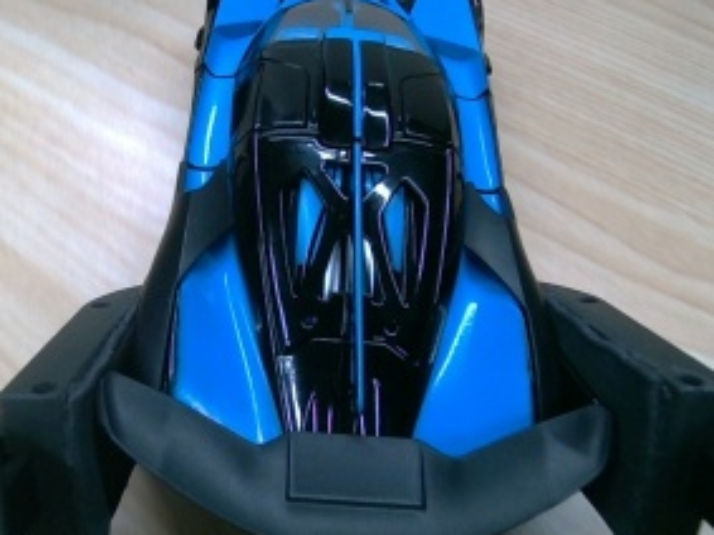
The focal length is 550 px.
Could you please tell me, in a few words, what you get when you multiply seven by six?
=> It is forty-two
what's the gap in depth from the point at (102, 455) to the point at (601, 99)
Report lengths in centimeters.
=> 9.9
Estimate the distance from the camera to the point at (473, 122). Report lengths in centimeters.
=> 10.0
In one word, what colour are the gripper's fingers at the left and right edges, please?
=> Black
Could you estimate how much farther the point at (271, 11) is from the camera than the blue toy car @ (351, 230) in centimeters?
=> 3.0
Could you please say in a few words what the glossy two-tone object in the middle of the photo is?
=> A toy sports car
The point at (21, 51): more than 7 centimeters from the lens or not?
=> Yes
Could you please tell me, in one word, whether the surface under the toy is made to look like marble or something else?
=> Wood
